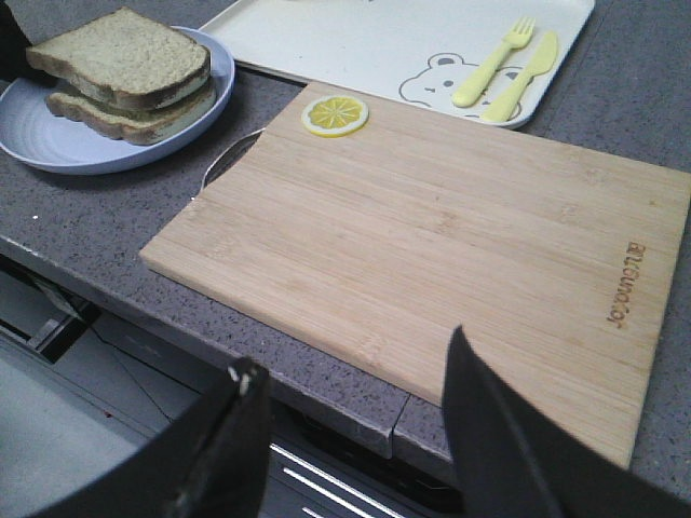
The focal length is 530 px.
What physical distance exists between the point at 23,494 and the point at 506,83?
113.0 cm

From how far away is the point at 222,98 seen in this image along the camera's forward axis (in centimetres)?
47.4

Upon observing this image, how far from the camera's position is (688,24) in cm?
55.0

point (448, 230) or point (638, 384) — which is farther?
point (448, 230)

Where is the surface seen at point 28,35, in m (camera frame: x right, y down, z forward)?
(-0.387, -0.261, 0.662)

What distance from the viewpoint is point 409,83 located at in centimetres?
51.5

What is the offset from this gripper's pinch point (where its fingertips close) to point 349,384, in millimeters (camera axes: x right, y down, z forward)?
(1, 51, 204)

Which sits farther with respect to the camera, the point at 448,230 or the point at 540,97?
the point at 540,97

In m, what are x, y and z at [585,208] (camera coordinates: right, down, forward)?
(0.170, -0.026, 0.374)

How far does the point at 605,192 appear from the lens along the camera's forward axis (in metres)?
0.382

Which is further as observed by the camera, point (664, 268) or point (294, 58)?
point (294, 58)

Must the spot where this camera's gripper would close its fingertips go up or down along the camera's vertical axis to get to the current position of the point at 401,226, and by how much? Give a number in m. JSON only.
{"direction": "up", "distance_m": 0.047}

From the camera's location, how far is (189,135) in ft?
1.505

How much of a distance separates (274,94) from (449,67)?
175mm

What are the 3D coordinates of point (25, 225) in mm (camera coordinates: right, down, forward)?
(-258, -18, 437)

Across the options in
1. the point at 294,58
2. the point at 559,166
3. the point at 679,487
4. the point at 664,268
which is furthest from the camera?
the point at 294,58

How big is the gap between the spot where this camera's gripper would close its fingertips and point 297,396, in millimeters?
223

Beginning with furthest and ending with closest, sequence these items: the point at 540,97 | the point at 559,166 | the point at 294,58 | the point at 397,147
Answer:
the point at 294,58, the point at 540,97, the point at 397,147, the point at 559,166

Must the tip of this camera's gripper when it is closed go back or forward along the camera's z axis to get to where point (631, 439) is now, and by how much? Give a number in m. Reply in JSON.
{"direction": "forward", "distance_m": 0.156}

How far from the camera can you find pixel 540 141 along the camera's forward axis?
42.3 centimetres

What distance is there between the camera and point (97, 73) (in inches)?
18.27

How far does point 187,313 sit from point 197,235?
5.9 centimetres

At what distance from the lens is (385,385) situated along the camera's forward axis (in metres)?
0.317

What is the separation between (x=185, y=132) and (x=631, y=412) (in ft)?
1.240

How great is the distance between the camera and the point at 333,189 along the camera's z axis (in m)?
0.409

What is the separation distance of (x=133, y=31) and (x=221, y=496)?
0.533 metres

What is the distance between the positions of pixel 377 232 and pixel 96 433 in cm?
98.0
